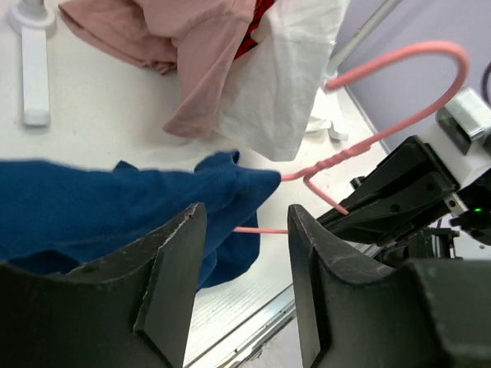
the dusty-pink garment at (198, 13) left/right of gripper ... left
TCP to the dusty-pink garment at (198, 13) along tool axis (cm) ... 31.6
